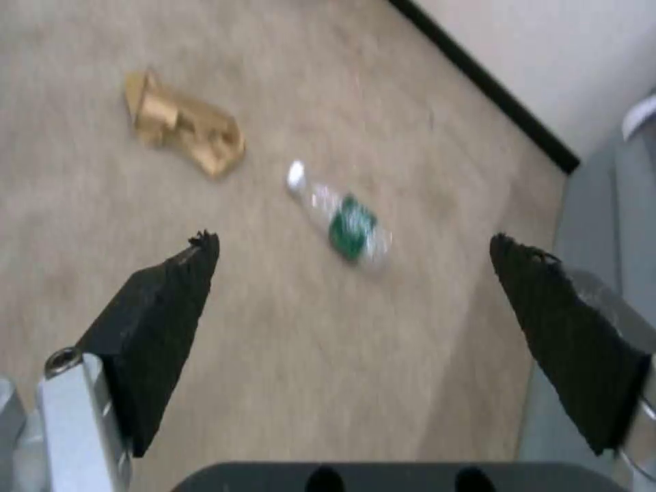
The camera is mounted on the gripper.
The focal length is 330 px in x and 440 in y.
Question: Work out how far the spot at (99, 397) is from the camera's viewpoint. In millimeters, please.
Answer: 68 mm.

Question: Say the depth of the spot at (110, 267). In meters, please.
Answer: 0.375 m.

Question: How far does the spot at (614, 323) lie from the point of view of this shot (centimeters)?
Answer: 7.7 cm.

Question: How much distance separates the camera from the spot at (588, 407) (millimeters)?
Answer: 83 mm.

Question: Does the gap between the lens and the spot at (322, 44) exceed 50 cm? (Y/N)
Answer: Y.

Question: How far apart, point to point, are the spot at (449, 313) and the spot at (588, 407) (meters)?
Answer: 0.491 m.

